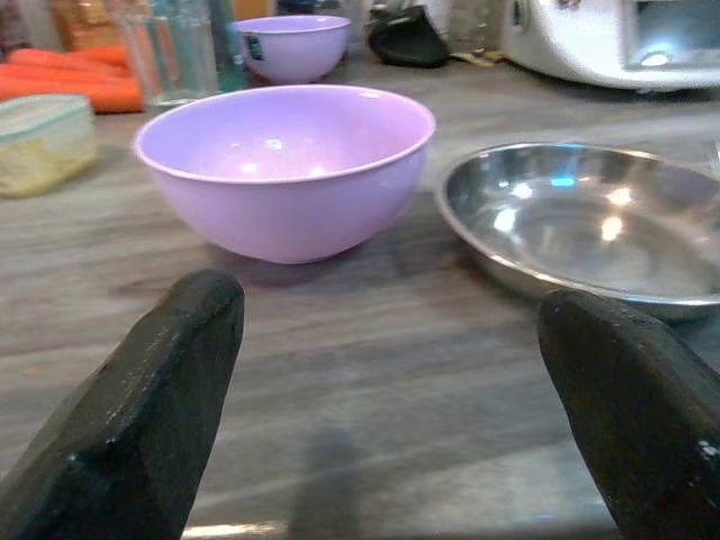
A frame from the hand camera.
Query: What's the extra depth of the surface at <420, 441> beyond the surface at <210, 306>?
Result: 5.9 cm
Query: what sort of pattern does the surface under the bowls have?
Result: streaky, wood-like grain
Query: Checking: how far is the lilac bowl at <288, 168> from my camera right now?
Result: 27.0 cm
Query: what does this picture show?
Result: a robot gripper's two dark fingers reach over a countertop with purple bowls, a shiny metal bowl, carrots and a few other kitchen items.
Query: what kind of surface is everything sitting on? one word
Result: countertop
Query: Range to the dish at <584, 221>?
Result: 23.2 cm
